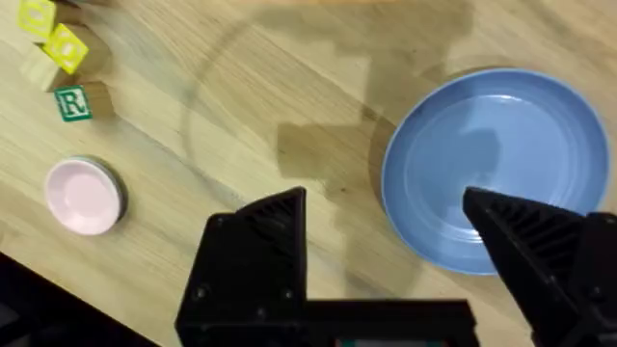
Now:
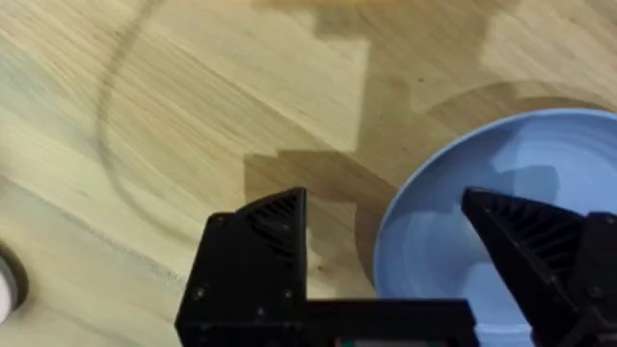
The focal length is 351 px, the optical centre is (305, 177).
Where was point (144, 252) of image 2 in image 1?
[216, 176]
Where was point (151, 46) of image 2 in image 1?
[237, 28]
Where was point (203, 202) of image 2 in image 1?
[262, 139]
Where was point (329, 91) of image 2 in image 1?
[352, 58]
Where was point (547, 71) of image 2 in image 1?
[498, 46]
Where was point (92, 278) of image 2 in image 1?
[175, 197]
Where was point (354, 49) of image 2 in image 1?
[370, 30]
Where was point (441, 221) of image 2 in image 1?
[429, 152]
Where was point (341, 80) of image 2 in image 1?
[361, 51]
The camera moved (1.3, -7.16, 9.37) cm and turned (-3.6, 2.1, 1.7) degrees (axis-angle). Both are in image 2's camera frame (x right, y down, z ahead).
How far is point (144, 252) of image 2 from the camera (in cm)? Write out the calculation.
Same point in image 1: (216, 176)
Lens distortion: small
With the camera's turn undone = (216, 176) rotated by (3.6, -2.1, -1.7) degrees = (202, 157)
Shift in y = 157 − 252 = -95 px
Pixels from centre = 157 − 177 = -20 px
Depth = (focal length × move down − pixels from centre × move ahead) / shift = (351 × (-7.16) − (-20) × 9.37) / (-95) = (-2513.16 − (-187.4)) / (-95) = -2325.76 / (-95) = 24.5 cm
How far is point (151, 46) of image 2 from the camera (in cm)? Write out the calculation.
Same point in image 1: (237, 28)
Lens distortion: small
With the camera's turn undone = (237, 28) rotated by (3.6, -2.1, -1.7) degrees = (216, 2)
Shift in x = 216 − 151 = 65 px
Pixels from centre = 216 − 305 = -89 px
Depth = (focal length × move right − pixels from centre × move ahead) / shift = (351 × 1.3 − (-89) × 9.37) / 65 = (456.3 − (-833.93)) / 65 = 1290.23 / 65 = 19.8 cm
